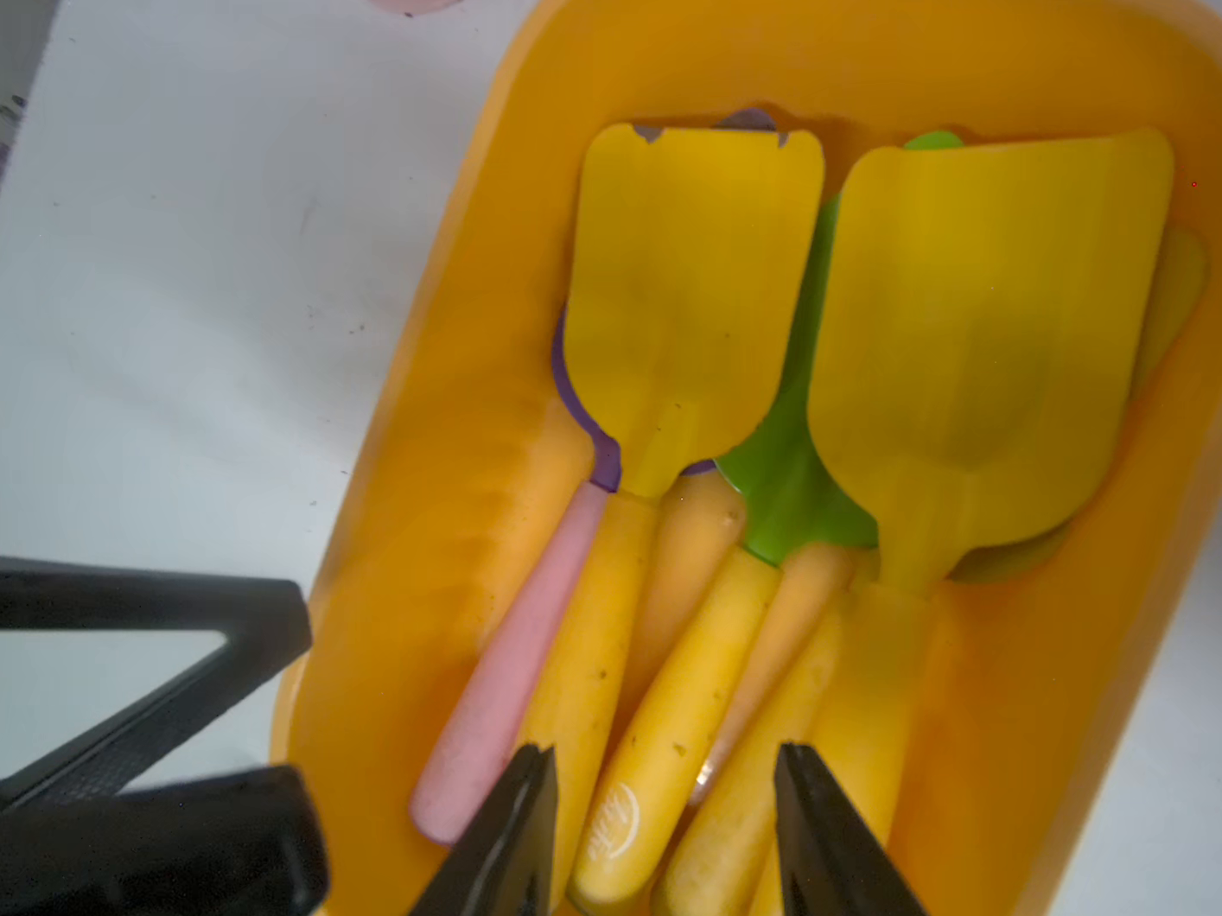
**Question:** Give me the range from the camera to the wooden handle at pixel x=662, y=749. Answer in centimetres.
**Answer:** The estimated depth of the wooden handle at pixel x=662, y=749 from the camera is 15.9 cm.

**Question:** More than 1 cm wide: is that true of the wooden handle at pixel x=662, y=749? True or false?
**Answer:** true

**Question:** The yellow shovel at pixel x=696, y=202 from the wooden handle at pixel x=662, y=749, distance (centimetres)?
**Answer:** The real-world distance between the yellow shovel at pixel x=696, y=202 and the wooden handle at pixel x=662, y=749 is approximately 14.0 cm.

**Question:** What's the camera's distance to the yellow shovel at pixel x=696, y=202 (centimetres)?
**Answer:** The camera sees the yellow shovel at pixel x=696, y=202 at a depth of 16.0 cm.

